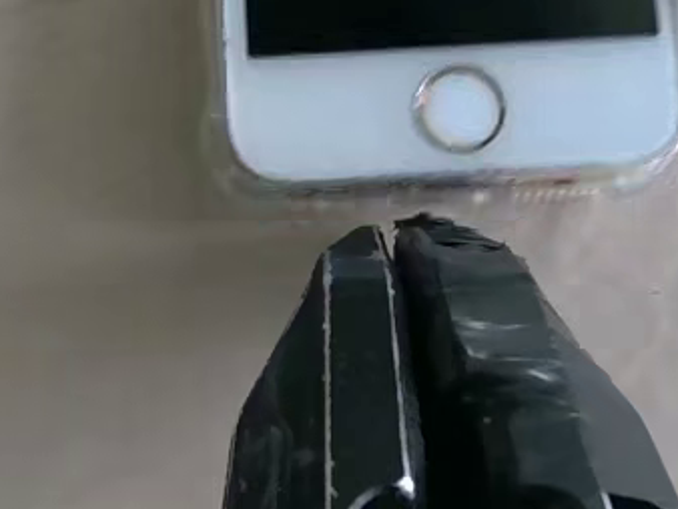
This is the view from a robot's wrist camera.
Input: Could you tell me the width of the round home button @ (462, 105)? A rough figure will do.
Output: Approximately 1 cm
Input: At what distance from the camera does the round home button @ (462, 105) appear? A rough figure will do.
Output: Approximately 10 cm
